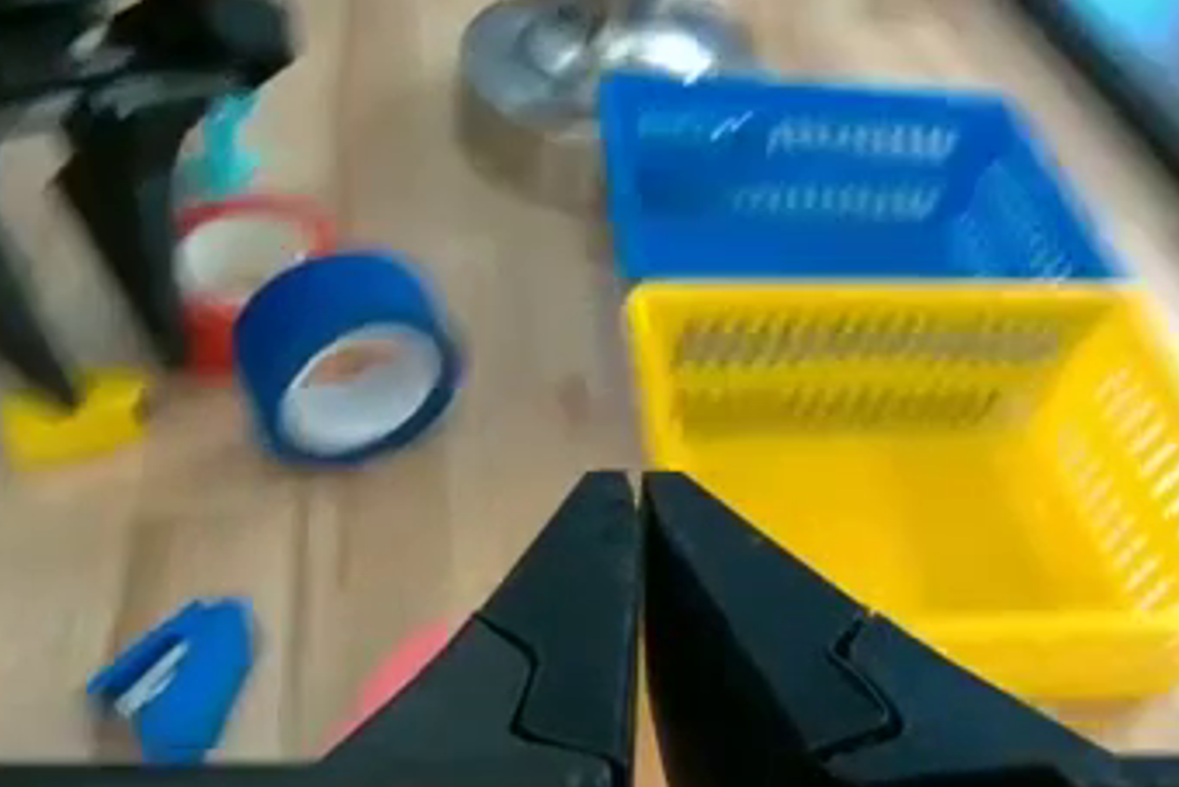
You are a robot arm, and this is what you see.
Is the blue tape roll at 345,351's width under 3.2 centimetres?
No
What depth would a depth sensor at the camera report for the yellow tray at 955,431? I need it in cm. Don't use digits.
Thirty-five centimetres
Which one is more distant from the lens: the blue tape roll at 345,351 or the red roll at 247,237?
The red roll
